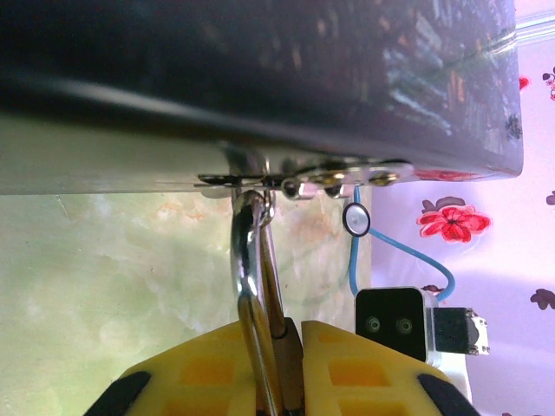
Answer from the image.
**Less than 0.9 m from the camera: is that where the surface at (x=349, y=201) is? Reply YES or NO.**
YES

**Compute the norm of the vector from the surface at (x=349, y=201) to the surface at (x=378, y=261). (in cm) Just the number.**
23.4

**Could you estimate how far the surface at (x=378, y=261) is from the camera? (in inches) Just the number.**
25.8

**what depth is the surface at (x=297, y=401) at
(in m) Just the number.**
0.068

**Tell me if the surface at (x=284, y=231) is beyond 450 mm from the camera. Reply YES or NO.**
NO

